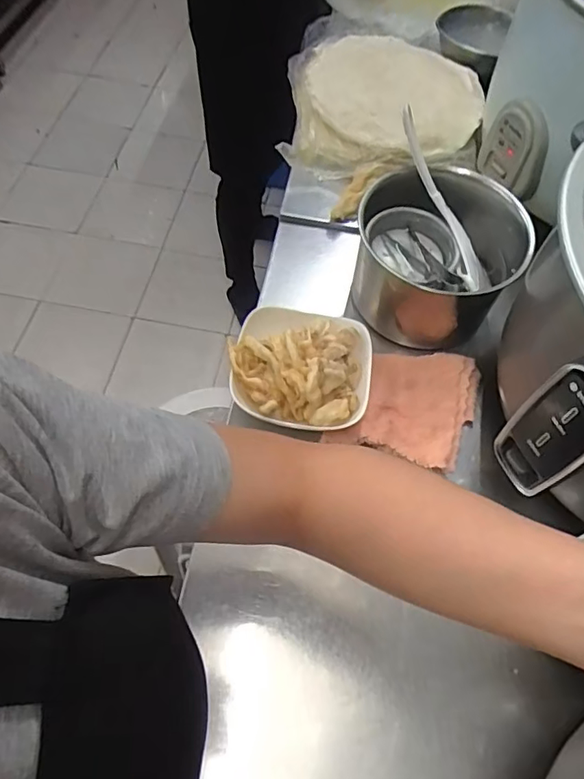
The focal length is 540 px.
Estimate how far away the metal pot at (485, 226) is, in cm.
65.8
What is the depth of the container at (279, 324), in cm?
58.4
